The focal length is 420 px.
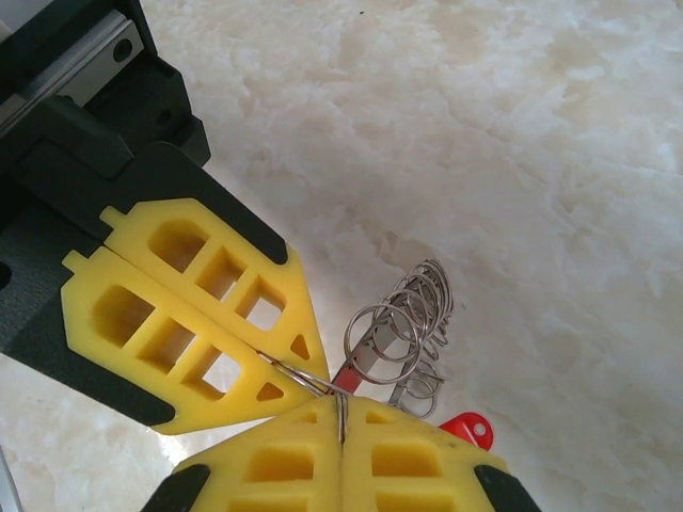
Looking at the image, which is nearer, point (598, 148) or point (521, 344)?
point (521, 344)

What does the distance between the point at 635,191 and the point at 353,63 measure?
24.4 centimetres

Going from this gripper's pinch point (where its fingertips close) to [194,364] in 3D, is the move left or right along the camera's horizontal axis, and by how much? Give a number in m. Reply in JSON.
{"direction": "left", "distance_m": 0.034}

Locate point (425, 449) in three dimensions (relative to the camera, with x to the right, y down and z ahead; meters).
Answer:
(0.014, 0.032, 0.070)

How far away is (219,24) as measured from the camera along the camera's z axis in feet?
1.434

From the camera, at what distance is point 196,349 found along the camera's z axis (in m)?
0.095

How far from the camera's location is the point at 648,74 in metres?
0.307

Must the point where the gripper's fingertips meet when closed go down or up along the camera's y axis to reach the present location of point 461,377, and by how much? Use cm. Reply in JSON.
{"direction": "down", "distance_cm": 3.1}

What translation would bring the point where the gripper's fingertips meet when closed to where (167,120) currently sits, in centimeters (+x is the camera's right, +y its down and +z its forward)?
(-5.3, -7.8, 3.2)

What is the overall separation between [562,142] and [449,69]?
11.2cm

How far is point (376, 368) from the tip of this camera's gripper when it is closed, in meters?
0.156

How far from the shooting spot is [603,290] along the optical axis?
244mm

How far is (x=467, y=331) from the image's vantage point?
0.815ft

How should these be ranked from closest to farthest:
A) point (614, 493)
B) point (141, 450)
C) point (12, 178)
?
point (12, 178)
point (614, 493)
point (141, 450)

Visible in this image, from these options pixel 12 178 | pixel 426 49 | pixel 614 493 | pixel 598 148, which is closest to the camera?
pixel 12 178

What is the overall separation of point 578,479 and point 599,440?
0.023 m

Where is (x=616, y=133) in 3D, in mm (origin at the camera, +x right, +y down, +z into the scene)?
(191, -88, 290)

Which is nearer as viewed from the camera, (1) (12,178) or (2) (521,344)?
(1) (12,178)

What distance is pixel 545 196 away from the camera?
0.914 ft

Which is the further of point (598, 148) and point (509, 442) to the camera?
point (598, 148)

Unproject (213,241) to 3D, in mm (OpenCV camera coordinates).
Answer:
(-30, -4, 97)

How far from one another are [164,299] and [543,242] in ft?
0.791

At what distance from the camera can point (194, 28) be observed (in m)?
0.442

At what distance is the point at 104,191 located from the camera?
8.6 cm

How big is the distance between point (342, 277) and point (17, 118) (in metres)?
0.207

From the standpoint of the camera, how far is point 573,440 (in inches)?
8.42

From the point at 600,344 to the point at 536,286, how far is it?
0.150 ft
